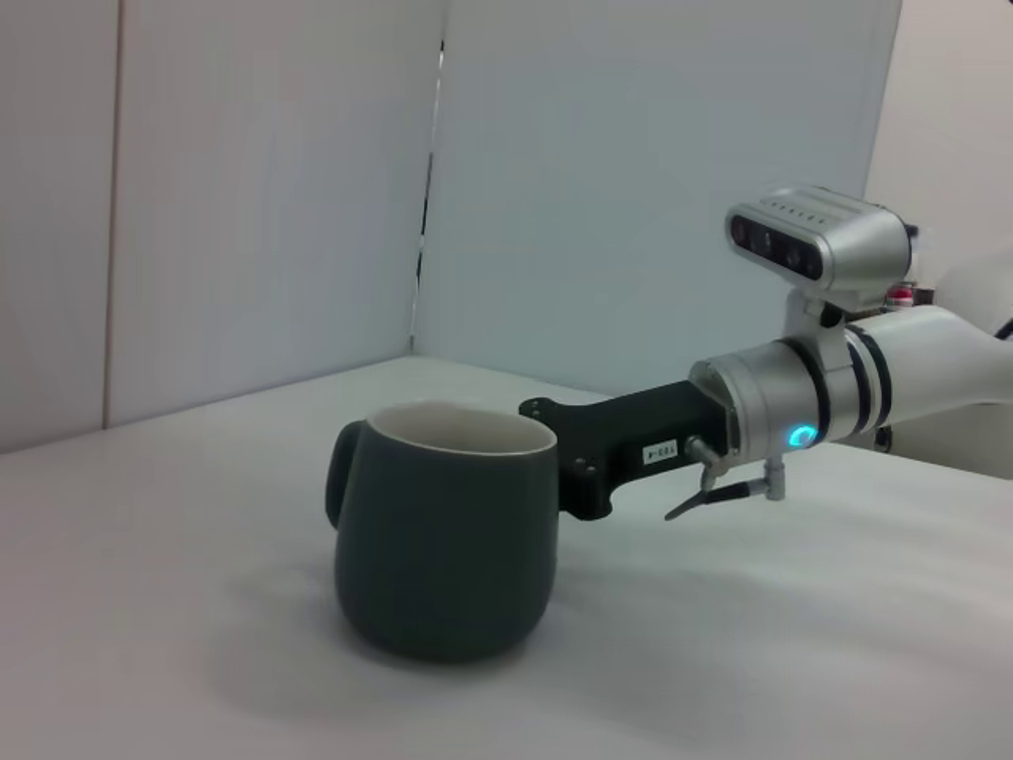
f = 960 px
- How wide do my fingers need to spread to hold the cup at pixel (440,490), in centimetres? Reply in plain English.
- The breadth of the cup at pixel (440,490) is about 9.2 cm.
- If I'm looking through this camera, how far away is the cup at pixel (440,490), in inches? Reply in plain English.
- The depth of the cup at pixel (440,490) is 14.8 in.
